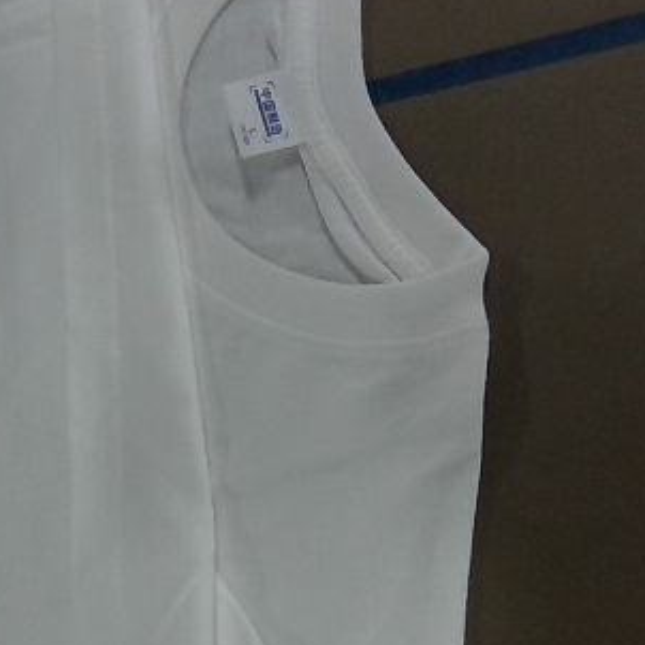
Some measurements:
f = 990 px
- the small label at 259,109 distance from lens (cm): 36.4
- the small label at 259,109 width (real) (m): 0.022
